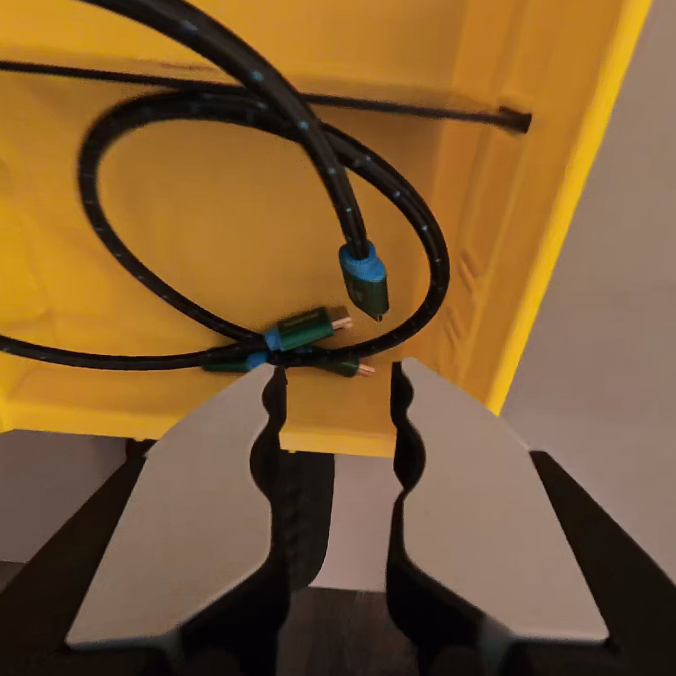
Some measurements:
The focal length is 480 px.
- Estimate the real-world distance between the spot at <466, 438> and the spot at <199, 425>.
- 57 mm.
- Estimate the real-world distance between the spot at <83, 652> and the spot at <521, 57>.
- 166 mm.
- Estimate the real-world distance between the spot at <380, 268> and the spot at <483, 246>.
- 34 mm.
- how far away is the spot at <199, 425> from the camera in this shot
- 102 mm.
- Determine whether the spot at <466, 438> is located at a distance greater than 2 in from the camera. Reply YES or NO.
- YES.
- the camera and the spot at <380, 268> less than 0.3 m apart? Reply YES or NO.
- YES.
